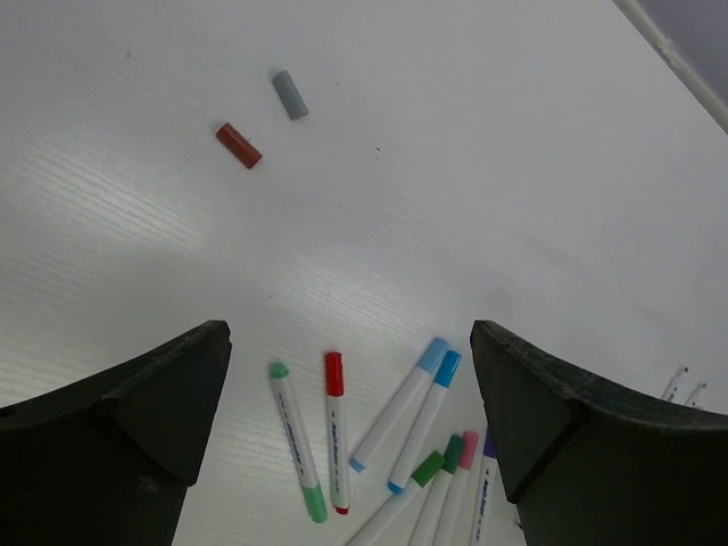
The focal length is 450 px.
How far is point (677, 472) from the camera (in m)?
0.05
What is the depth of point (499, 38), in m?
0.38
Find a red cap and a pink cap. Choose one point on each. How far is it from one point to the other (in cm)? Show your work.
Red cap: at (334, 369), depth ≈ 32.0 cm
Pink cap: at (471, 437), depth ≈ 38.1 cm
Difference in the image plane ≈ 13.3 cm
Depth difference = 38.1 − 32.0 = 6.1 cm
Straight-line distance = √(difference in the image plane² + depth difference²) = √(13.3² + 6.1²) = 14.6 cm
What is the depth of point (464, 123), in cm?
36.4
